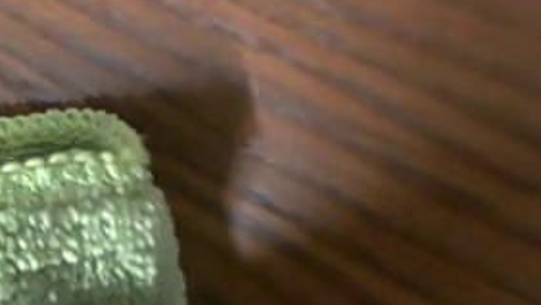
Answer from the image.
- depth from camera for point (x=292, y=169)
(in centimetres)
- 9.8 centimetres
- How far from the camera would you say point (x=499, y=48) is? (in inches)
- 3.6 inches
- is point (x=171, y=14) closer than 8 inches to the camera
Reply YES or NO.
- YES
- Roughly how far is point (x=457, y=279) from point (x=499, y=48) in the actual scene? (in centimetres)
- 3.3 centimetres
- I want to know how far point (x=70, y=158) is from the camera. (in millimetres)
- 92 millimetres
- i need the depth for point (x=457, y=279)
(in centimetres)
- 9.6 centimetres
